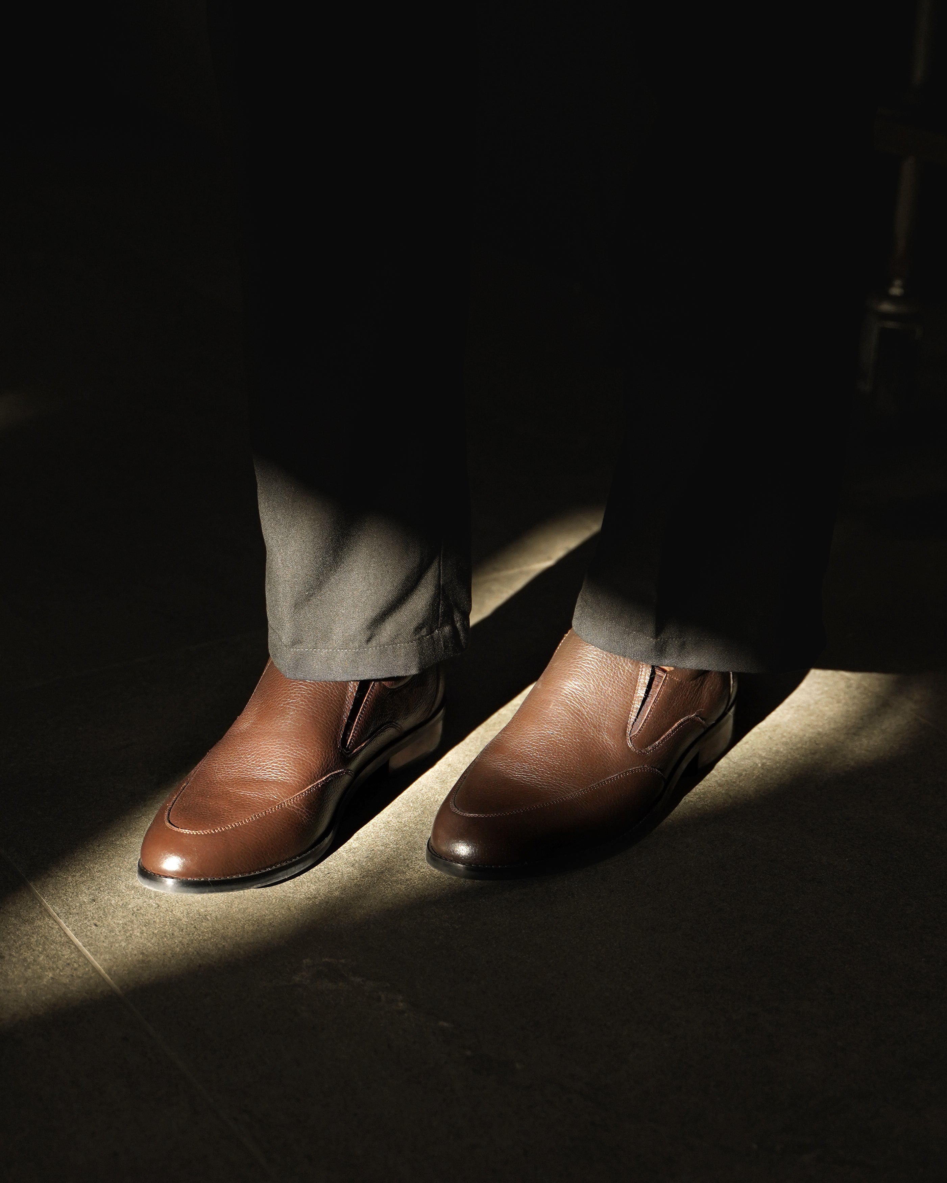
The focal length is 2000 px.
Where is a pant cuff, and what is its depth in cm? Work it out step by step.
Location: (697, 651)
Opposite edges: (577, 632), (813, 660)
Apparent span = √((813 - 577)² + (660 - 632)²) = 238 px
Physical span ≈ 16.8 cm
Distance = focal length × physical span / apparent span = 2000 × 16.8 / 238 = 141.2 cm
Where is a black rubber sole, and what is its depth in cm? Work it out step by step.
Location: (323, 845)
Opposite edges: (150, 890), (442, 734)
Apparent span = √((442 - 150)² + (890 - 734)²) = 331 px
Physical span ≈ 22.9 cm
Distance = focal length × physical span / apparent span = 2000 × 22.9 / 331 = 138.4 cm
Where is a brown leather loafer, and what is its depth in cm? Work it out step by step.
Location: (581, 764)
Opposite edges: (432, 864), (733, 674)
Apparent span = √((733 - 432)² + (864 - 674)²) = 356 px
Physical span ≈ 25.1 cm
Distance = focal length × physical span / apparent span = 2000 × 25.1 / 356 = 141.0 cm
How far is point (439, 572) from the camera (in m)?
1.373
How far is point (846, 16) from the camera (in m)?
1.260
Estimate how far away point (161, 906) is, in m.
1.325
